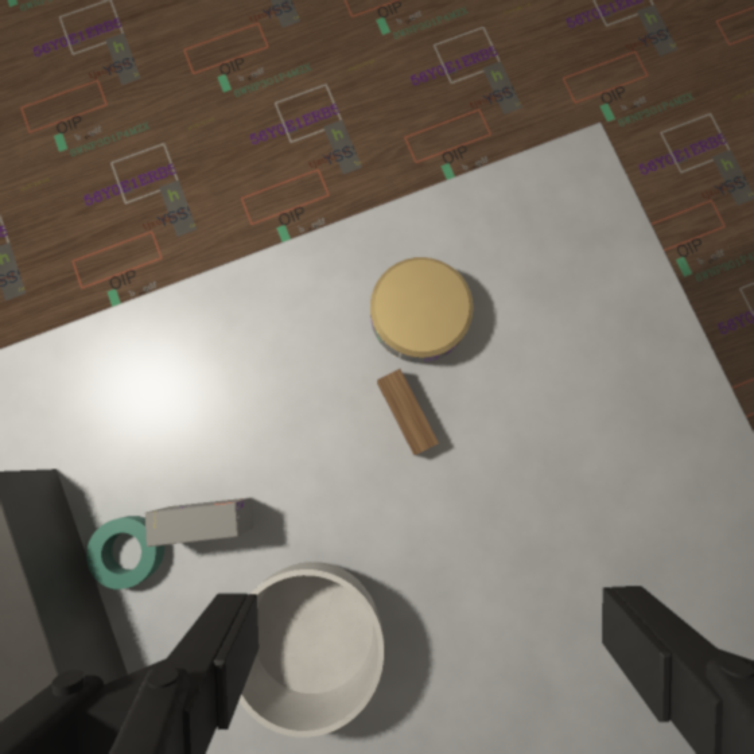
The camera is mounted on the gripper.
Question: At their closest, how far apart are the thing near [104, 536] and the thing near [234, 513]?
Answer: Approximately 7 millimetres

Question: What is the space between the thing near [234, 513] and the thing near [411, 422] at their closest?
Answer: Approximately 138 millimetres

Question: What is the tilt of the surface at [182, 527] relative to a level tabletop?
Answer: Approximately 0 deg

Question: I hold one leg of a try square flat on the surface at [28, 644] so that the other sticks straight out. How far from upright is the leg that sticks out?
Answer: Approximately 0 deg

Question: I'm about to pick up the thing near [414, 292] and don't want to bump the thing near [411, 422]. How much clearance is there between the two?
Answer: Approximately 10 millimetres

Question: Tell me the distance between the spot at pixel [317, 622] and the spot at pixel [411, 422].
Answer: Approximately 179 millimetres

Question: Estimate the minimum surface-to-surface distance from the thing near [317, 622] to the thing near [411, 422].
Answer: Approximately 106 millimetres

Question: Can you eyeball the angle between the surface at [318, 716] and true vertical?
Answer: Approximately 2 deg

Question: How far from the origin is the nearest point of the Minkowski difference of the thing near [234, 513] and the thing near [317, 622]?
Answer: Approximately 38 millimetres

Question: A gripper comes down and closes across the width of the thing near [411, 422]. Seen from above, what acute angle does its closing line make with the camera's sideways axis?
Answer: Approximately 26 deg

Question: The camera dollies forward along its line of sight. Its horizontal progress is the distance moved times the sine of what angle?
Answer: Approximately 8 deg

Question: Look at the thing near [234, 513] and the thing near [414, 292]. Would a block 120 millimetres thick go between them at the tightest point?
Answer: Yes

